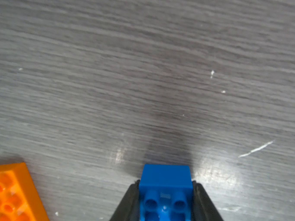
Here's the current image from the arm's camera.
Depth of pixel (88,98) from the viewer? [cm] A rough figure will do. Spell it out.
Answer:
Ten centimetres
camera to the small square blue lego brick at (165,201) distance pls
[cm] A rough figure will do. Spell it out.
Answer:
Eight centimetres
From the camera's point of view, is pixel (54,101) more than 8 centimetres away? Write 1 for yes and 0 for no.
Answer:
1
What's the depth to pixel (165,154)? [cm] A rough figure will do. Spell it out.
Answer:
Ten centimetres
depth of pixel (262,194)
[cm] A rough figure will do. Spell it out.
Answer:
Ten centimetres
